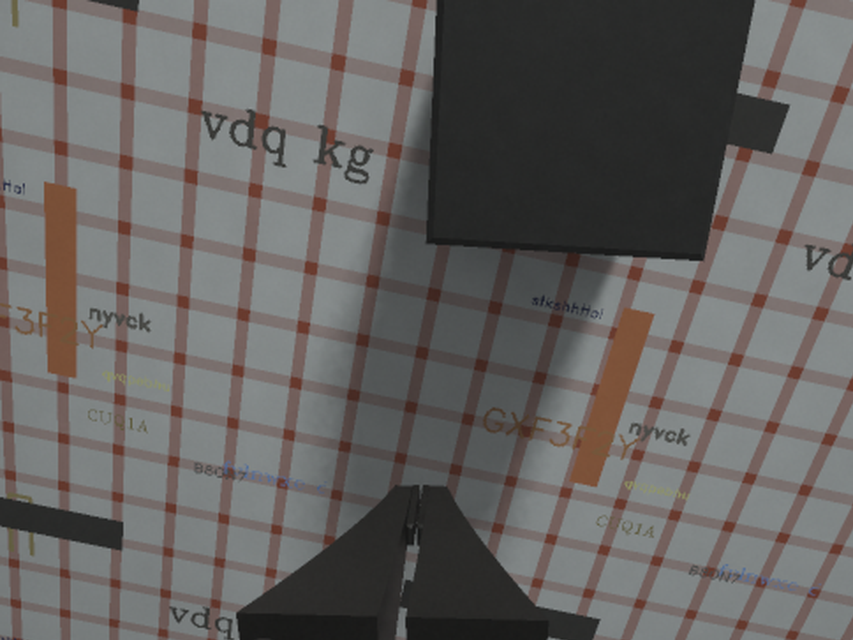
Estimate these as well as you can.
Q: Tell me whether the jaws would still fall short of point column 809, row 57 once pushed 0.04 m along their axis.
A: No
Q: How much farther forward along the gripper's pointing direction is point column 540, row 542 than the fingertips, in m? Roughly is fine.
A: Approximately 0.02 m
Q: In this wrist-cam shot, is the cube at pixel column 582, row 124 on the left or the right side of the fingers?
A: Right
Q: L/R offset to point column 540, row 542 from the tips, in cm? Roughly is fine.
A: 3 cm right
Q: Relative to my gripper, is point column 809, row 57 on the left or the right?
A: Right
